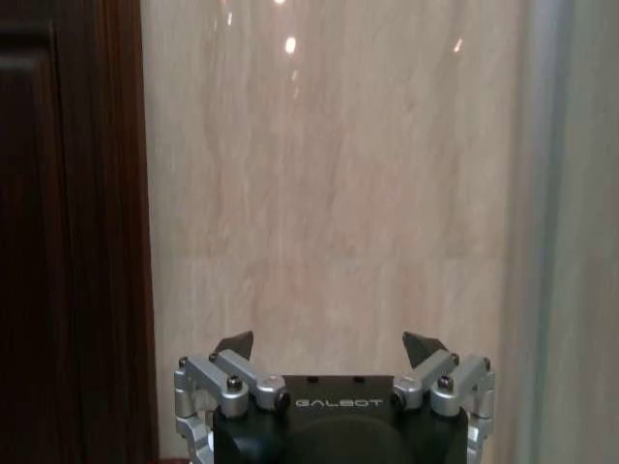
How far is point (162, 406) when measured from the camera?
0.44 meters

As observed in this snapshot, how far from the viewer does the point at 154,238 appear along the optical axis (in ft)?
1.40

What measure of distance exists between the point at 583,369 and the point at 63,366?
84.5 centimetres

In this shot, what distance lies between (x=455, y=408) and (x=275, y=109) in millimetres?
361

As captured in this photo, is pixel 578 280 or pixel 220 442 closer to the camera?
pixel 220 442

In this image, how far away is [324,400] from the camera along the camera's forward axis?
0.13 metres

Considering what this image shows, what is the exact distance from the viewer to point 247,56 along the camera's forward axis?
0.41 metres

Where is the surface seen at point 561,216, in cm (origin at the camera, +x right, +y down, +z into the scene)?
(34.3, -2.3, 43.5)

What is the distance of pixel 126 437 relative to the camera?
41.2 cm

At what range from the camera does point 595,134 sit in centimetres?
42.8

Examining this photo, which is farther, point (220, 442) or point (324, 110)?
point (324, 110)

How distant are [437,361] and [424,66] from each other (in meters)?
0.36

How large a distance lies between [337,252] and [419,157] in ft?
0.49

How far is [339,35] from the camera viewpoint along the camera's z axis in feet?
1.36

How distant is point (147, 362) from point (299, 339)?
0.21 m

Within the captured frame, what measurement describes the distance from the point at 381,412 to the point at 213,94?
387 mm

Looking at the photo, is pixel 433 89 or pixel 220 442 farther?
pixel 433 89

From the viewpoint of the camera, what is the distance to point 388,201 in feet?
1.43

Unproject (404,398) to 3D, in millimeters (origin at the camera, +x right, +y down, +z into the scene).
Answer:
(36, 49, 126)

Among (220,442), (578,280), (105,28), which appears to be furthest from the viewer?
(578,280)

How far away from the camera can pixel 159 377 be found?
1.446ft

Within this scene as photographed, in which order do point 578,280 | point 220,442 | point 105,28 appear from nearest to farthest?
point 220,442 < point 105,28 < point 578,280

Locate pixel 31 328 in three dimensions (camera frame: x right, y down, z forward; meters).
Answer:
(-0.494, 0.118, 0.536)
